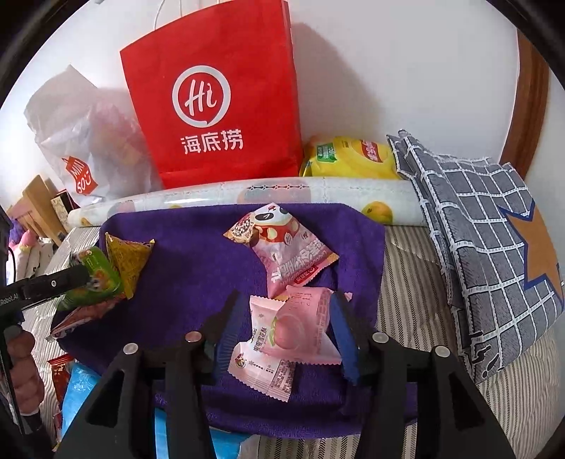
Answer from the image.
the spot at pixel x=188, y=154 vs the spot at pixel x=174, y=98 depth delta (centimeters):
6.3
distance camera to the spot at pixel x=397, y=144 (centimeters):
28.2
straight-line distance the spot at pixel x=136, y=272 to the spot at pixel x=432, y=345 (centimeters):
30.7
